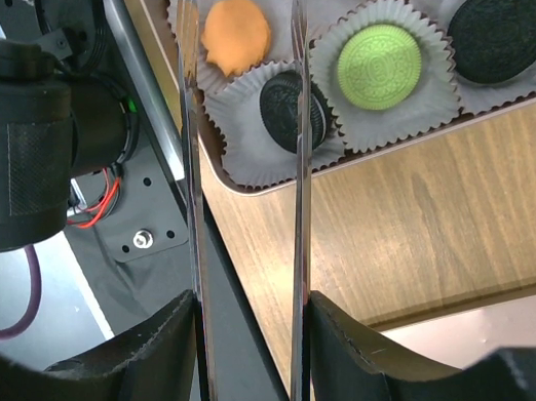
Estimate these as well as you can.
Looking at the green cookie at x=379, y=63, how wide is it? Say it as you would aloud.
Four centimetres.

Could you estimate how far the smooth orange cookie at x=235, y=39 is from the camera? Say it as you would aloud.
Twenty-two centimetres.

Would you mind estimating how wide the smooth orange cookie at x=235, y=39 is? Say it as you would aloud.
Four centimetres.

